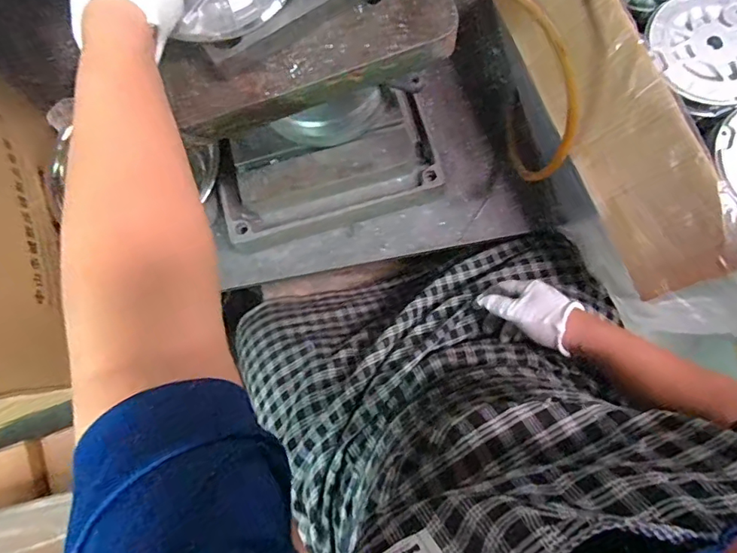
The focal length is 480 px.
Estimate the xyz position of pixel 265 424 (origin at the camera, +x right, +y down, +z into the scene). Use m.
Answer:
(-0.126, 0.181, 0.626)

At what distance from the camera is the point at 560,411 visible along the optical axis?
1.115 ft

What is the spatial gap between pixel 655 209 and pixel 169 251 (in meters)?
0.457

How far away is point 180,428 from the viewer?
10.34 inches

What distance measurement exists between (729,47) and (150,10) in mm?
557

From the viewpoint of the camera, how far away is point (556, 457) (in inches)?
12.95

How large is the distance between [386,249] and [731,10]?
1.603 feet

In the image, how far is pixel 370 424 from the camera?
1.824 feet

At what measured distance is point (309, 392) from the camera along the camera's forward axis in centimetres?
61.0

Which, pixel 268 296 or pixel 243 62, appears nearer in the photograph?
pixel 243 62

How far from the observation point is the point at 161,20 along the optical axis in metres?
0.337

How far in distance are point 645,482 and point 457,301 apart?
1.356 feet

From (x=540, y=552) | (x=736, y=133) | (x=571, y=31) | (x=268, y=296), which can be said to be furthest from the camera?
(x=268, y=296)

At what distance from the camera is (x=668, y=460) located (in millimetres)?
268

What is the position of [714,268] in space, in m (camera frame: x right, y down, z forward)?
(0.345, -0.009, 0.463)

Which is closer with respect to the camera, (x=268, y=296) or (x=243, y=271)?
(x=243, y=271)

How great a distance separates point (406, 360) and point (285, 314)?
0.237m

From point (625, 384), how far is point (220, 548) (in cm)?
41.0

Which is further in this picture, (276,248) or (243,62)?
(276,248)

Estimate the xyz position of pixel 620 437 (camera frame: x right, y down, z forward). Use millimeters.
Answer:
(161, 102, 309)

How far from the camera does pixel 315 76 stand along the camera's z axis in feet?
1.279

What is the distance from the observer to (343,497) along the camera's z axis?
524 millimetres

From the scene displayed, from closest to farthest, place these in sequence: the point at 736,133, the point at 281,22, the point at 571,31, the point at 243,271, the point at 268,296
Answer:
the point at 281,22 → the point at 736,133 → the point at 571,31 → the point at 243,271 → the point at 268,296
